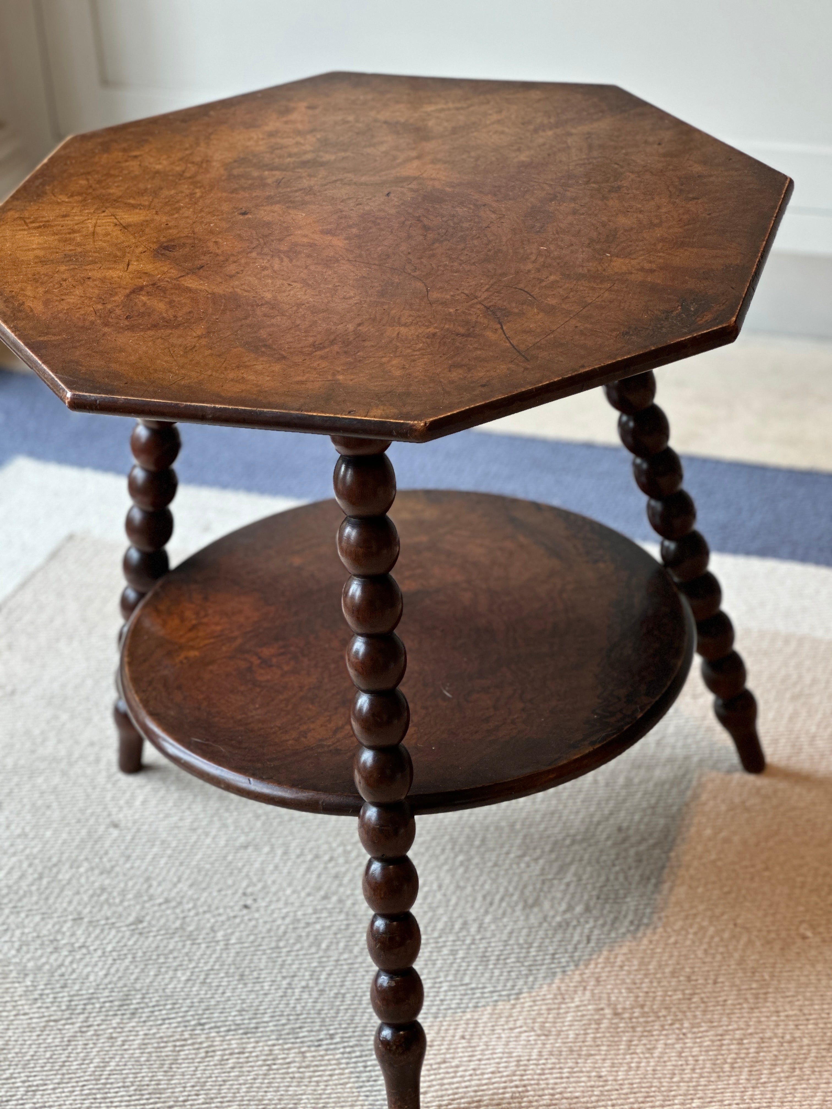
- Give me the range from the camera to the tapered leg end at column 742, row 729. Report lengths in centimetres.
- 155.1 centimetres.
